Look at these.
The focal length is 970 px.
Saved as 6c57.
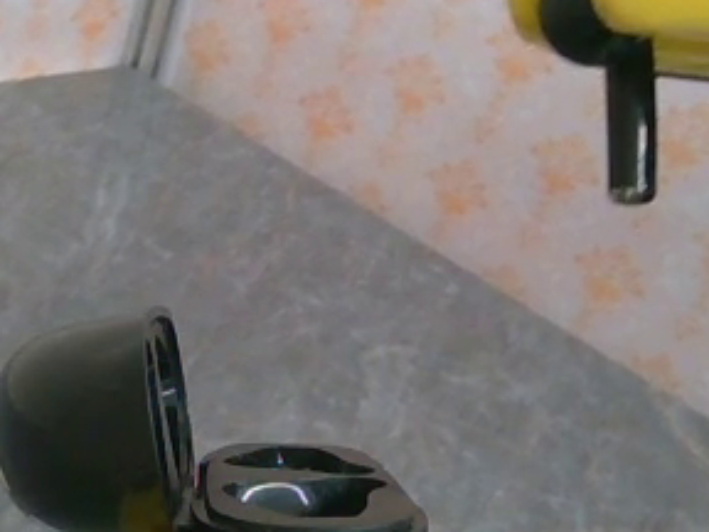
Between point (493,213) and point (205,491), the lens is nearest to point (205,491).
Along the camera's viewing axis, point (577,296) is 79.8 centimetres out.
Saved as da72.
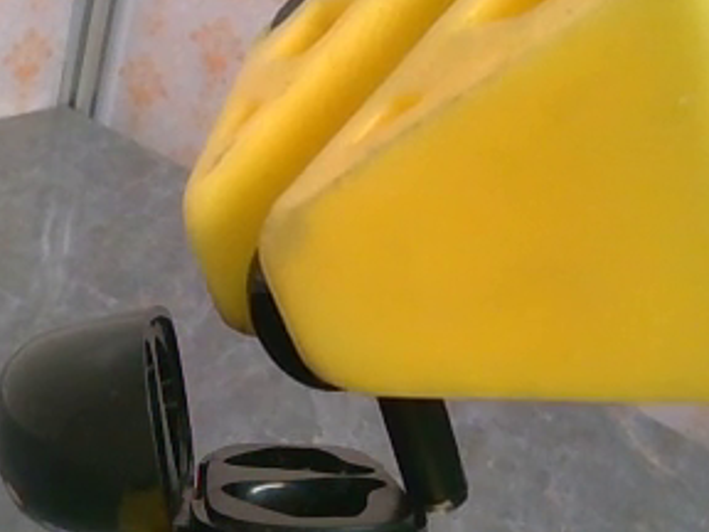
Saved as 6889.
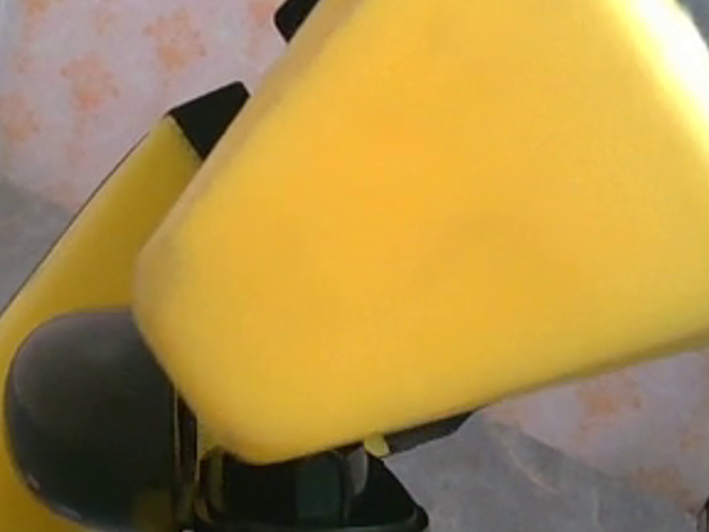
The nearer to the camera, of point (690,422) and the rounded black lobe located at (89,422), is the rounded black lobe located at (89,422).
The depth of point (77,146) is 85.8 centimetres.
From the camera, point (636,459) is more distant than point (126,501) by 68.1 centimetres.
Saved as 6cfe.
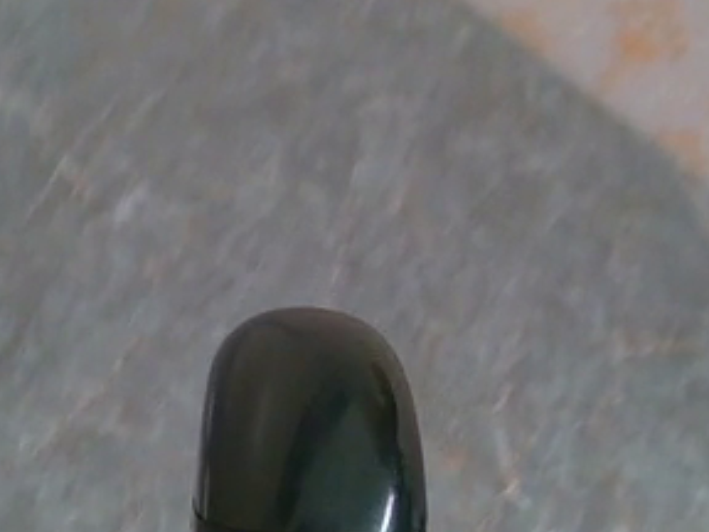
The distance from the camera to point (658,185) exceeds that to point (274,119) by 13.0 centimetres.
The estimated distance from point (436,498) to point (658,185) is 32.0 centimetres.
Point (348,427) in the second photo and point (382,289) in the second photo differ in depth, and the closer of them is point (382,289) in the second photo.
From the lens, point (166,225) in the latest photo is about 39.4 centimetres away.
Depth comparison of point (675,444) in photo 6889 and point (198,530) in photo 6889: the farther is point (675,444) in photo 6889.
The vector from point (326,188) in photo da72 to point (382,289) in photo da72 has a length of 0.8 centimetres.
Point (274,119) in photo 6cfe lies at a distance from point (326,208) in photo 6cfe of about 5.9 centimetres.
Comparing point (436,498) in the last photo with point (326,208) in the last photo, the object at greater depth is point (326,208) in the last photo.
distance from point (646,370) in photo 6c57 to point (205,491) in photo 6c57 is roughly 74.7 centimetres
